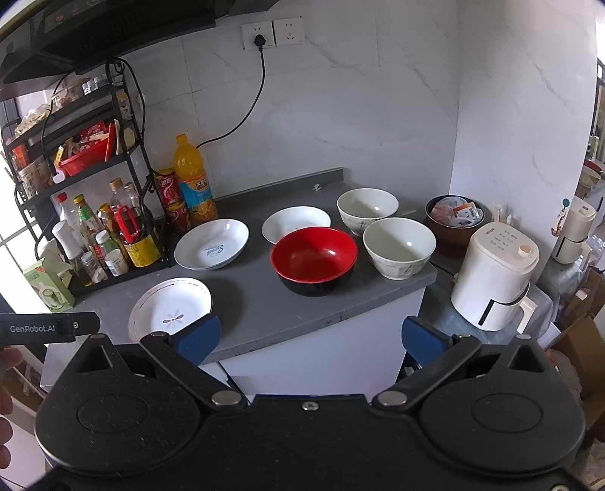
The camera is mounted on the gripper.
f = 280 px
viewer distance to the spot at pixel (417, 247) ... 0.597 m
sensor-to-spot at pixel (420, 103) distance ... 0.884 m
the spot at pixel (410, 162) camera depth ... 1.027 m
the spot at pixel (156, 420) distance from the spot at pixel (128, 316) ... 0.667 m
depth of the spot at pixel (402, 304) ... 0.610 m
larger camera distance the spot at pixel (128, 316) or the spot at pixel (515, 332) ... The spot at pixel (515, 332)
